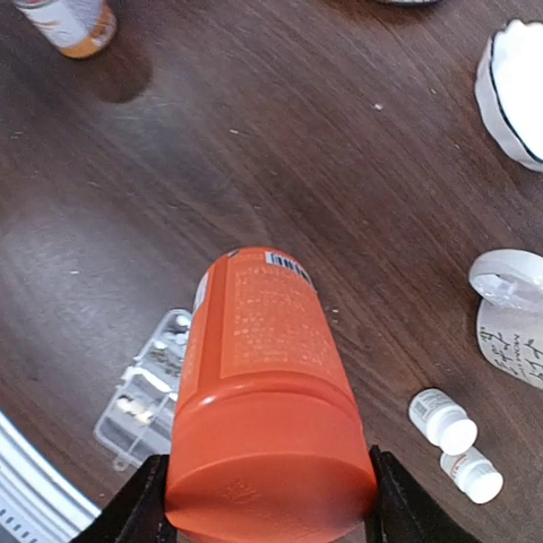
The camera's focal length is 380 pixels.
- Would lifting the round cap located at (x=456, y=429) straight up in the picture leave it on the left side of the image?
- No.
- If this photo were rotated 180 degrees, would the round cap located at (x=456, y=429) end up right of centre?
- No.
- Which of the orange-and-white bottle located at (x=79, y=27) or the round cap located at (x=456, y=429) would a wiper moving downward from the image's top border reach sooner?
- The orange-and-white bottle.
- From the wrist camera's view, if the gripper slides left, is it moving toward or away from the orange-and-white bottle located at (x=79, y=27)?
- Toward.
